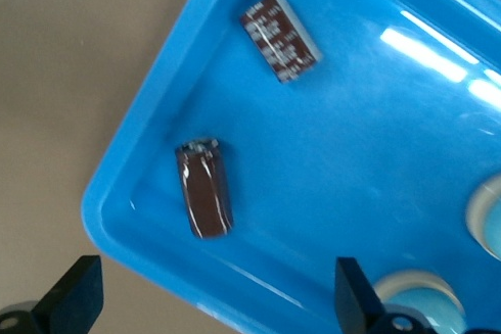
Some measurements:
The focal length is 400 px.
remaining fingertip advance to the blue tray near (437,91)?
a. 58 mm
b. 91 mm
b.
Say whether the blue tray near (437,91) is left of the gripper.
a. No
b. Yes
a.
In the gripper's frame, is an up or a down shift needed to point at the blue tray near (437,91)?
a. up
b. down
a.
